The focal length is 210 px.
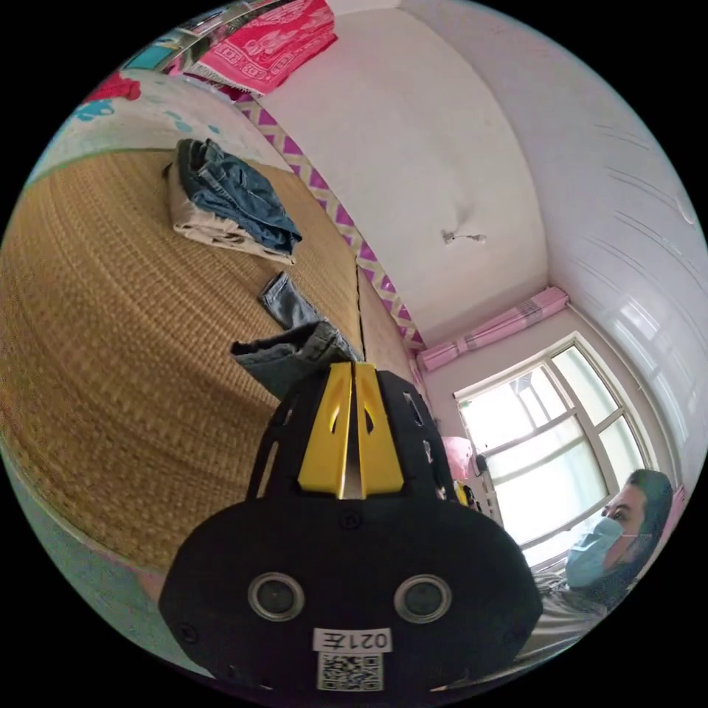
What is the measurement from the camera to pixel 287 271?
527 millimetres

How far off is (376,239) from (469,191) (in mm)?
960

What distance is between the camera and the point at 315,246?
85.5cm

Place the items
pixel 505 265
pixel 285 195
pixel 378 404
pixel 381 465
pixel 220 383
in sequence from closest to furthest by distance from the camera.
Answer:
1. pixel 381 465
2. pixel 378 404
3. pixel 220 383
4. pixel 285 195
5. pixel 505 265

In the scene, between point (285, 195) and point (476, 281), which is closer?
point (285, 195)

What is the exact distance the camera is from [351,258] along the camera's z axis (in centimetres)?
150.1

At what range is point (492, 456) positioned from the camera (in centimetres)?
148.5

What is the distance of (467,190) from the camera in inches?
49.86

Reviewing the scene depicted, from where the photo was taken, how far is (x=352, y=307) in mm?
932

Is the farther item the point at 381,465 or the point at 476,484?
the point at 476,484

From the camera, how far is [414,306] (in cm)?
209.1

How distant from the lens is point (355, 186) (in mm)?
1319

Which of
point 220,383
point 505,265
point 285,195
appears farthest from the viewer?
point 505,265

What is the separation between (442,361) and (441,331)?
368mm

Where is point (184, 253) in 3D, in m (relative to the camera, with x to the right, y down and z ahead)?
(-0.279, -0.171, 0.240)

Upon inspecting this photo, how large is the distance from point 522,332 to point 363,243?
1.929m

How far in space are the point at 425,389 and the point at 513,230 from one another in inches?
74.55

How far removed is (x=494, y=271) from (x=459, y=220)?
2.244 ft

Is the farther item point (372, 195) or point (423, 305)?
point (423, 305)

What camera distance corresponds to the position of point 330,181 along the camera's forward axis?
50.52 inches

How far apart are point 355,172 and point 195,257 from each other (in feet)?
5.396

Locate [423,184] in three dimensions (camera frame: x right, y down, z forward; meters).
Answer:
(0.548, -1.424, 1.279)

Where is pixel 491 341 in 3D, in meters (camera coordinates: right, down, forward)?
(1.479, -0.192, 1.986)
